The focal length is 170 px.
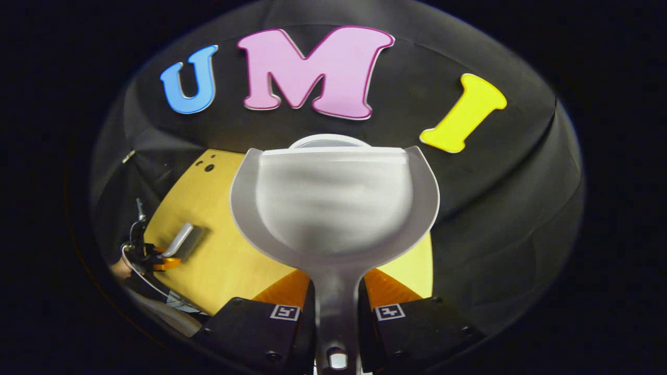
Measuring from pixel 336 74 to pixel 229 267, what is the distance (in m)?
0.615

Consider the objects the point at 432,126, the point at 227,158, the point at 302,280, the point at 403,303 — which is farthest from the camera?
the point at 227,158

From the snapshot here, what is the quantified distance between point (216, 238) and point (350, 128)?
1.836 feet

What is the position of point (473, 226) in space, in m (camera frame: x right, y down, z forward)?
(0.629, 0.180, 0.541)

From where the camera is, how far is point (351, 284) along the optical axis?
0.335 feet

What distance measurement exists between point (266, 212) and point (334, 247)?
8.3 centimetres

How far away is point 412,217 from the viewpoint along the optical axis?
150 mm

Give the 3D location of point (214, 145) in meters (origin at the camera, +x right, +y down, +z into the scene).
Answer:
(-0.548, -0.241, 0.590)

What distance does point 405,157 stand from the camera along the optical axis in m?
0.183

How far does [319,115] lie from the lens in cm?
41.4

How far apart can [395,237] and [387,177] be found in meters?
0.074

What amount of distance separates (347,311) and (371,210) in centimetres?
11.3

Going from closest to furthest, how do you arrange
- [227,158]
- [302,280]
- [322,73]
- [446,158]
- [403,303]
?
[403,303] < [302,280] < [322,73] < [446,158] < [227,158]

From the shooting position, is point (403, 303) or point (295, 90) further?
point (295, 90)

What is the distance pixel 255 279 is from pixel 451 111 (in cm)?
68.3

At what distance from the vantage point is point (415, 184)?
166mm

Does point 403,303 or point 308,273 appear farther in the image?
point 308,273

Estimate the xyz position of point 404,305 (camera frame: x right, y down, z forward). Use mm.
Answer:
(38, 69, 64)

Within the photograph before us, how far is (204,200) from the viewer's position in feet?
1.710

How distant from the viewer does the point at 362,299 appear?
0.082 metres

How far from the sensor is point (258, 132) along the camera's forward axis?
50.3 centimetres

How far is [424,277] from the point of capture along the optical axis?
0.410 metres

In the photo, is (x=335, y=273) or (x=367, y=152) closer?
(x=335, y=273)
